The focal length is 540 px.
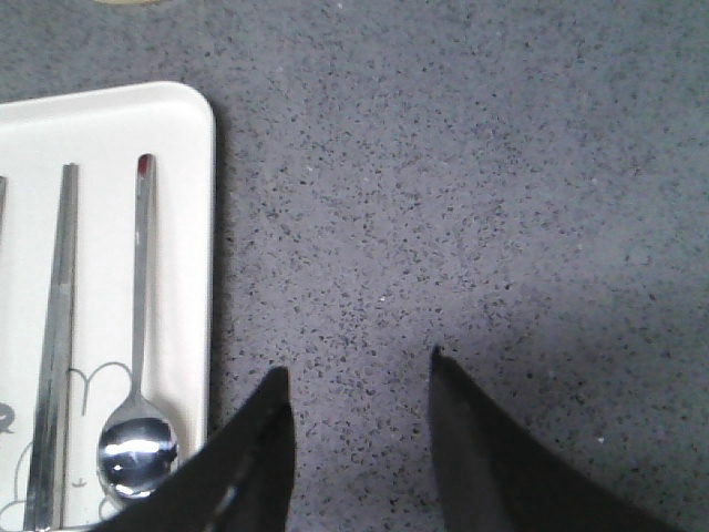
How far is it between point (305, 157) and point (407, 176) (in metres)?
0.057

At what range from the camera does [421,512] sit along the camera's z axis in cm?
22.2

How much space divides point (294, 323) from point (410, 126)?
0.411 ft

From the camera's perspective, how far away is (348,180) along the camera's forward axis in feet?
0.954

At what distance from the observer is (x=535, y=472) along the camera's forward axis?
0.238 feet

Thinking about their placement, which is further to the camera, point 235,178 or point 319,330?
point 235,178

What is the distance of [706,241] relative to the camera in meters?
0.255

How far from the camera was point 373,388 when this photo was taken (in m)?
0.245

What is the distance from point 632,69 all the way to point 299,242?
20.3 cm

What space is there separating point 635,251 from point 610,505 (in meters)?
0.220

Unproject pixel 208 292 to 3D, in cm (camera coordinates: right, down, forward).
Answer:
(-6.7, 1.8, 25.8)

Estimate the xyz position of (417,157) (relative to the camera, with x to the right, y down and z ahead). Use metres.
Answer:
(0.035, -0.051, 0.292)

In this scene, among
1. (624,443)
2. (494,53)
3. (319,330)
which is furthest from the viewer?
(494,53)

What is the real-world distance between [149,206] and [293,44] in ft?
0.431

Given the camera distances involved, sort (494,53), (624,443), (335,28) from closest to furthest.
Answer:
(624,443)
(494,53)
(335,28)

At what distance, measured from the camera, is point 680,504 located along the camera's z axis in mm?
212

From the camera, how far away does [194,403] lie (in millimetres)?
248

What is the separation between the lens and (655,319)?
0.242 metres

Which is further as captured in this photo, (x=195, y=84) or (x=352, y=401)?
(x=195, y=84)

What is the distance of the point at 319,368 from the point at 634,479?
0.136m

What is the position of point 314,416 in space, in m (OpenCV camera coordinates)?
(-0.016, 0.072, 0.243)

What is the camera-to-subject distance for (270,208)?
0.289m

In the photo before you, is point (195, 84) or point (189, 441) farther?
point (195, 84)
